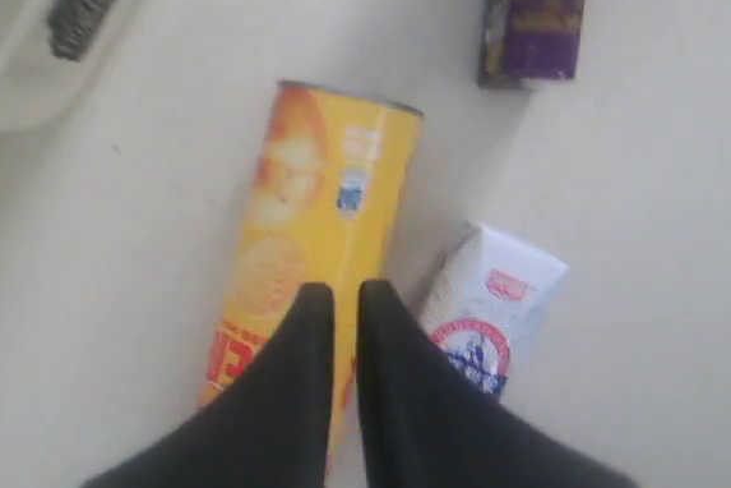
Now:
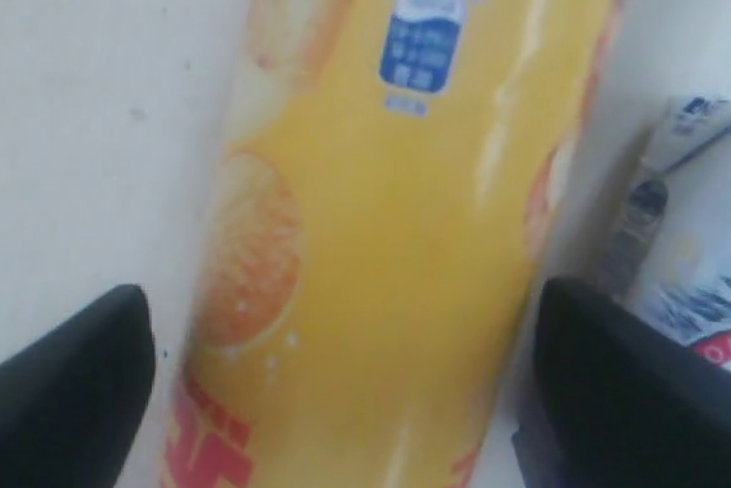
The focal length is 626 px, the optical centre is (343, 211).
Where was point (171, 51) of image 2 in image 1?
[221, 173]
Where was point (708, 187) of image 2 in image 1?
[456, 259]
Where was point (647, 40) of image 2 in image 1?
[458, 188]
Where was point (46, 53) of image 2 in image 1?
[160, 169]
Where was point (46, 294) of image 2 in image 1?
[140, 291]
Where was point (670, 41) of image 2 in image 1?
[469, 190]
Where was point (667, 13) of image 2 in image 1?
[468, 176]
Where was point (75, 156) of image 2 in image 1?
[167, 220]
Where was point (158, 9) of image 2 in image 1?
[218, 153]
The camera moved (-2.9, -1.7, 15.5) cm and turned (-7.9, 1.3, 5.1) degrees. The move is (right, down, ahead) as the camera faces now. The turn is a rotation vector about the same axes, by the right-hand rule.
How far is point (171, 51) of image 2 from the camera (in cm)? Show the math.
In image 1: (221, 173)
Lens distortion: small
Corrected for the turn = (221, 173) rotated by (7.9, -1.3, -5.1) degrees = (197, 97)
Parallax in y = 97 - 51 = 46 px
Pixels from centre = 97 - 211 = -114 px
Depth = (focal length * move down - pixels from centre * move ahead) / parallax = (626 * (-1.7) - (-114) * 15.5) / 46 = (-1064.2 - (-1767)) / 46 = 702.8 / 46 = 15.3 cm
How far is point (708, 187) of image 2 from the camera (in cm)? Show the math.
In image 1: (456, 259)
Lens distortion: small
Corrected for the turn = (456, 259) rotated by (7.9, -1.3, -5.1) degrees = (441, 163)
Parallax in x = 441 - 708 = -267 px
Pixels from centre = 441 - 343 = 98 px
Depth = (focal length * move right - pixels from centre * move ahead) / parallax = (626 * (-2.9) - 98 * 15.5) / (-267) = (-1815.4 - 1519) / (-267) = -3334.4 / (-267) = 12.5 cm
